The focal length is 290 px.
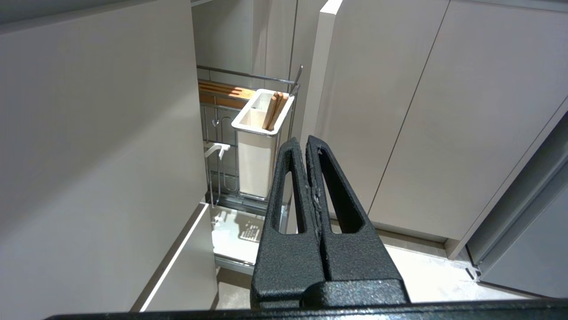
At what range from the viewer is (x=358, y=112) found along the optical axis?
80.2cm

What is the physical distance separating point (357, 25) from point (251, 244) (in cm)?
61.9

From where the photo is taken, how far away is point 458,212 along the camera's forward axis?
0.94 metres

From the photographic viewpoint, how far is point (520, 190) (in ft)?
2.65

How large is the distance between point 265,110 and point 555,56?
626 millimetres

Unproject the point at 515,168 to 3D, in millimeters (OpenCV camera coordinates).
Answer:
(649, 16, 792)

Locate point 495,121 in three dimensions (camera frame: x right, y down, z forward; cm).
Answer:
(53.9, -10.4, 72.2)

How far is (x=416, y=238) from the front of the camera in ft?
3.56

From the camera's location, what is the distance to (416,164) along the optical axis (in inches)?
33.88

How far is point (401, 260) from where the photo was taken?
102.1cm

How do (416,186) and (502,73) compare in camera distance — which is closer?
(502,73)

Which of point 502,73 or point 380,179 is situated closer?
point 502,73

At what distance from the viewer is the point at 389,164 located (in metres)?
0.89

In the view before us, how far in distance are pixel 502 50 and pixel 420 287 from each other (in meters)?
0.74

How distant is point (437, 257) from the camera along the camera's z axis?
3.390 feet

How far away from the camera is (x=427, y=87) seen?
0.71m

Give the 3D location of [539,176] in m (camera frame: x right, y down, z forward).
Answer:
(0.679, 0.037, 0.751)

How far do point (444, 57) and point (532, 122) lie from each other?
284mm

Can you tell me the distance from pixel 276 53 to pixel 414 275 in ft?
2.79

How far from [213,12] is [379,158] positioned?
0.60 m
